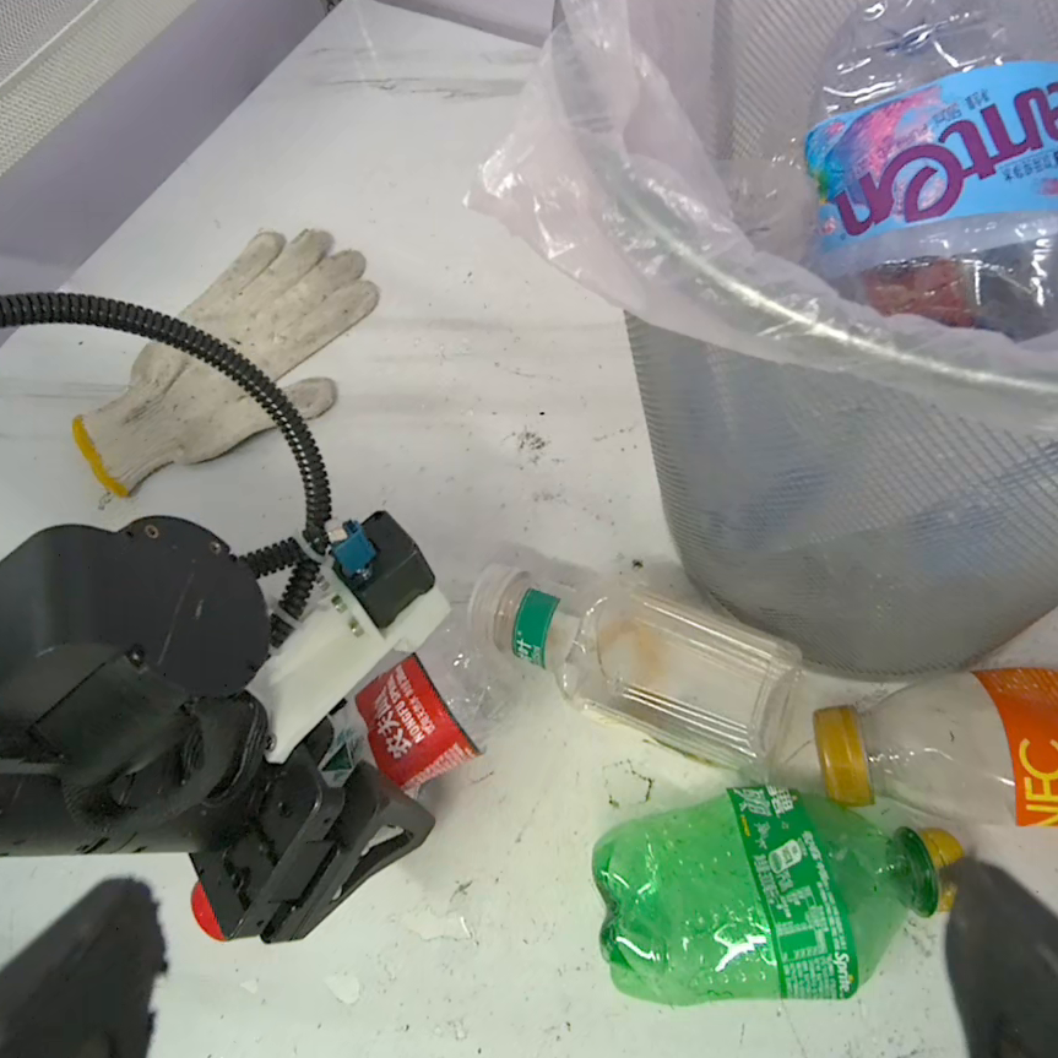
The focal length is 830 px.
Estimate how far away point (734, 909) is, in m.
0.330
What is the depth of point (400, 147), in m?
0.663
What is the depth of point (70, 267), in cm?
67.4
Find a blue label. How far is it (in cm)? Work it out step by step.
Location: (965, 148)
Endpoints: (930, 84), (952, 222)
Apparent span = √((952 − 930)² + (222 − 84)²) = 140 px
Physical span ≈ 4.6 cm
Distance from the camera = focal length × physical span / apparent span = 830 × 4.6 / 140 = 27.3 cm
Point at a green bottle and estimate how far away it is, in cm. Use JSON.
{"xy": [761, 895], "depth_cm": 33.1}
